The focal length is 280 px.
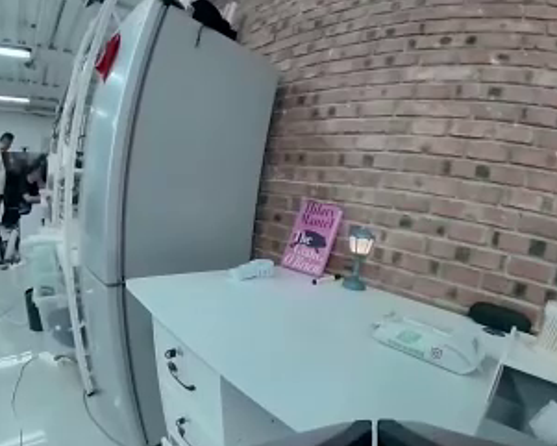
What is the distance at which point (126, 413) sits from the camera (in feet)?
2.77

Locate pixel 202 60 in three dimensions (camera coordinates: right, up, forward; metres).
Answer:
(-0.260, 0.518, 0.904)

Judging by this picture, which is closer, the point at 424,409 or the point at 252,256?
the point at 424,409

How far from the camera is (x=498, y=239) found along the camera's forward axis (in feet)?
1.87

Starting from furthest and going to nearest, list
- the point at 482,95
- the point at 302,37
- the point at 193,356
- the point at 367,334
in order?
the point at 302,37 → the point at 482,95 → the point at 193,356 → the point at 367,334

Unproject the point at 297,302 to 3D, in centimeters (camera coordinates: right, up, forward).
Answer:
(3.7, -18.0, 62.8)

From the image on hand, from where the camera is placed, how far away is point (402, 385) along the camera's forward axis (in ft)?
0.99

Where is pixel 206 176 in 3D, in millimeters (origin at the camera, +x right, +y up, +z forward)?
(-243, 157, 998)

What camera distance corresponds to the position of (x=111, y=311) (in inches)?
32.23

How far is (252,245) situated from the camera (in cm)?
127.0

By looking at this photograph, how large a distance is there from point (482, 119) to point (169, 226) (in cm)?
97.3

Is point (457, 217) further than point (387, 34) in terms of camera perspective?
No

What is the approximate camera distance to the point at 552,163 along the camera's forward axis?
488 millimetres

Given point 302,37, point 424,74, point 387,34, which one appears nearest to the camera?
point 424,74

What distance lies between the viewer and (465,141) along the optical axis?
2.168 ft

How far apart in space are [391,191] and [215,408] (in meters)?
0.73

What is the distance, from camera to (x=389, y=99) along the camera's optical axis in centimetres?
84.5

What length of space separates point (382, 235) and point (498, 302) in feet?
1.31

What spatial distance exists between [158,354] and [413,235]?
77.4 centimetres

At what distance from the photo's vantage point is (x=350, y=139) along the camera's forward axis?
36.98 inches

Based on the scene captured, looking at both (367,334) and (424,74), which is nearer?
(367,334)

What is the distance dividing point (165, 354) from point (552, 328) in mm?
718

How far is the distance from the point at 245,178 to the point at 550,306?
1025 millimetres
